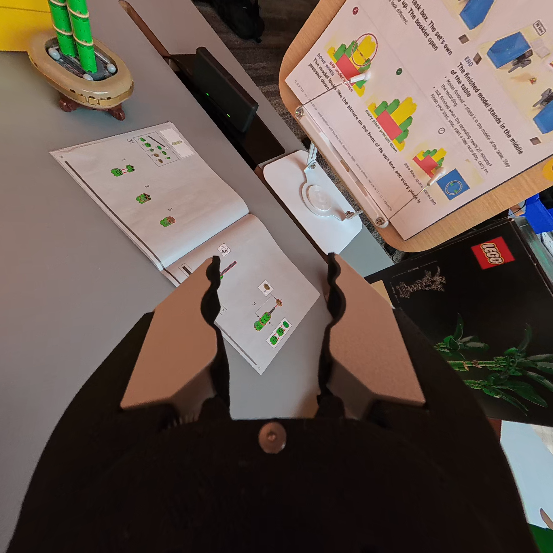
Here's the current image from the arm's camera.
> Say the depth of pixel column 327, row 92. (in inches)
12.2 inches.
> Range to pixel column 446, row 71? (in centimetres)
25.9 centimetres.
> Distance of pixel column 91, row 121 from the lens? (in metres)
0.323 metres.
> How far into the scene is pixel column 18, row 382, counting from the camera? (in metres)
0.214 metres.
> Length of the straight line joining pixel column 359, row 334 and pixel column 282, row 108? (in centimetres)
211.5 centimetres.
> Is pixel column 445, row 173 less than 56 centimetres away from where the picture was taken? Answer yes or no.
Yes.
